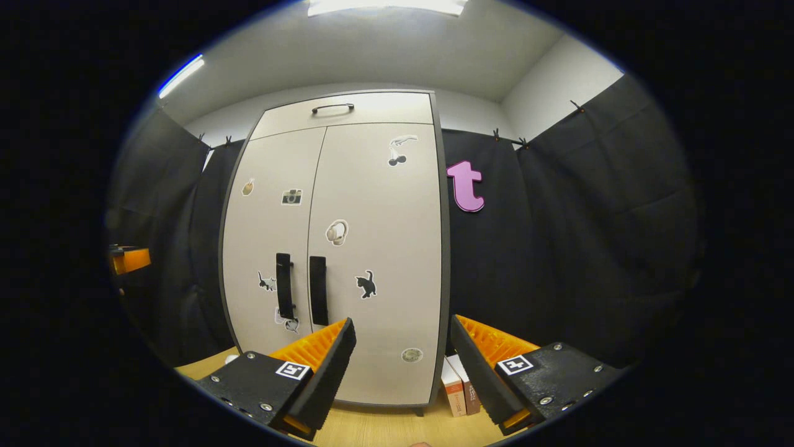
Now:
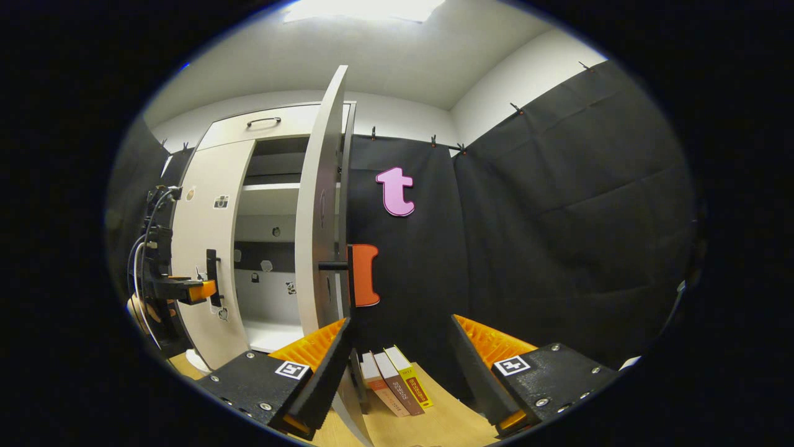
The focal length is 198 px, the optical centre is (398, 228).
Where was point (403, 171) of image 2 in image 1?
[471, 165]
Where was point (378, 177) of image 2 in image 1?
[448, 171]
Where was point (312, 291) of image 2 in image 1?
moved
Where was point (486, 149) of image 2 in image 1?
[551, 146]
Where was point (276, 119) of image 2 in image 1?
[349, 105]
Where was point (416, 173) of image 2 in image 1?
[484, 168]
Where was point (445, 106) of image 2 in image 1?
[495, 98]
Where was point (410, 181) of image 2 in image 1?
[479, 176]
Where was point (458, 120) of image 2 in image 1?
[511, 114]
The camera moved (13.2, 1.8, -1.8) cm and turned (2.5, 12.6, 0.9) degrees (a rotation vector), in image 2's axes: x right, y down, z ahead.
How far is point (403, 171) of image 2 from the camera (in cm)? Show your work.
Match in image 1: (471, 165)
Lens distortion: too large to triangulate
Estimated depth ≈ 96.5 cm
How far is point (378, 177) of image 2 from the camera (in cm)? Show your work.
Match in image 1: (448, 171)
Lens distortion: too large to triangulate
Estimated depth ≈ 91.4 cm
